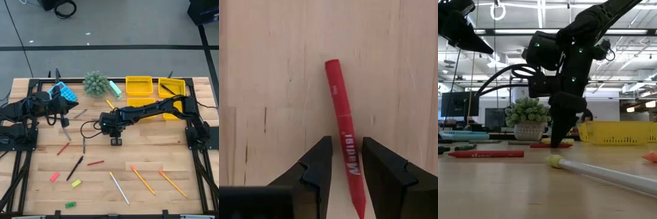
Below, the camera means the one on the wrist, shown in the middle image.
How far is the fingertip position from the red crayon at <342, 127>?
~1.7 centimetres.
